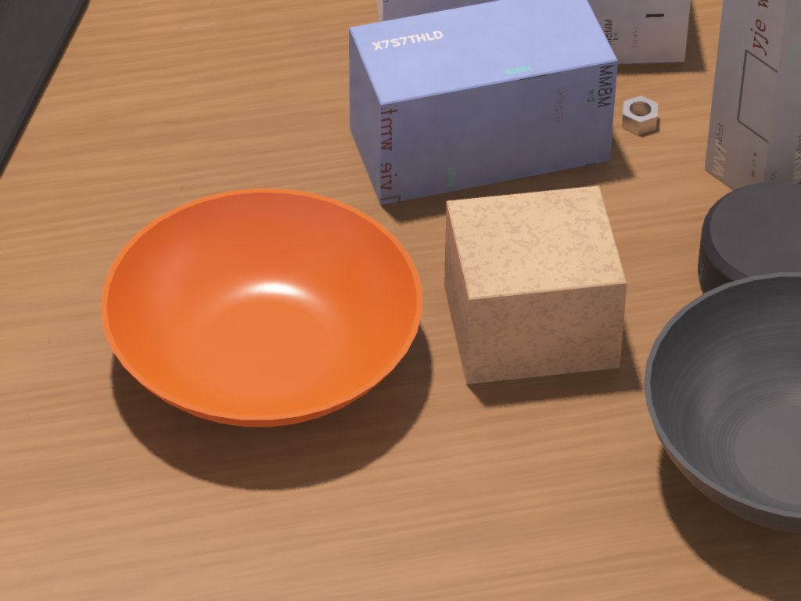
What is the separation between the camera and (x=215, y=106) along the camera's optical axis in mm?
1667

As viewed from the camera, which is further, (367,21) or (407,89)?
(367,21)

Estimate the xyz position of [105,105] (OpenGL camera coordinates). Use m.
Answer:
(-0.167, 0.110, -1.667)

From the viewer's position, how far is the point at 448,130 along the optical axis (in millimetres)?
1585

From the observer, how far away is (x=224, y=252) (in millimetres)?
1562

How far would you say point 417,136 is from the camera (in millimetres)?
1582

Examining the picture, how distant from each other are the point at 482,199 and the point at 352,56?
13.5cm

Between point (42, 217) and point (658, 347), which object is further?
point (42, 217)

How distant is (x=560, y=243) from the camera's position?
4.926ft

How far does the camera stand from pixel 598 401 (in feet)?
4.964

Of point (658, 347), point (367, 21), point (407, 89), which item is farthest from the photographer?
point (367, 21)

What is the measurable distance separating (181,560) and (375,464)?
113mm

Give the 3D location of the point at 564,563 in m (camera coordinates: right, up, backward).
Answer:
(0.080, -0.129, -1.439)

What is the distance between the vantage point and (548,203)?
1522 mm

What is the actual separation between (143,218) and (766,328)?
1.132 ft

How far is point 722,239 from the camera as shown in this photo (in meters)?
1.546

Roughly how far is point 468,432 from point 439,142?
17.8cm
